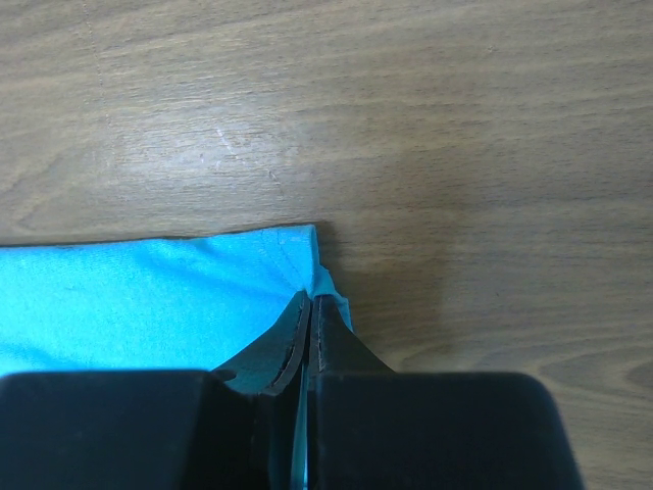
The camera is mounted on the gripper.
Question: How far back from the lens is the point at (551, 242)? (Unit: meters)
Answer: 0.133 meters

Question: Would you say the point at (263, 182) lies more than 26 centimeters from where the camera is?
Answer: no

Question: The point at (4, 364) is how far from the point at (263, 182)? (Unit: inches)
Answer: 6.3 inches

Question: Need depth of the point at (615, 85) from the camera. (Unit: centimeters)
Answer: 11.8 centimeters

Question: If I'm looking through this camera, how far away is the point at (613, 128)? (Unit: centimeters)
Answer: 12.1 centimeters

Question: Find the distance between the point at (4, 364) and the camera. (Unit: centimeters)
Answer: 19.1 centimeters

